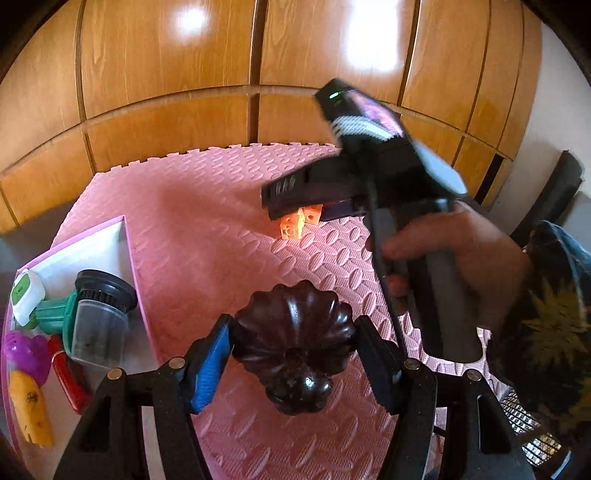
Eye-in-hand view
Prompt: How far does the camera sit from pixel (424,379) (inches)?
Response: ~2.4 inches

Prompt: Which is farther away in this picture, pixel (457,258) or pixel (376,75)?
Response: pixel (376,75)

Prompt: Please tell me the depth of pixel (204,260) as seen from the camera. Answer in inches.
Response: ~8.4 inches

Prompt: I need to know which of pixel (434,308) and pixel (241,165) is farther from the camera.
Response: pixel (241,165)

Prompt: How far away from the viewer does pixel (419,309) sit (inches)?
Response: ~4.7 inches

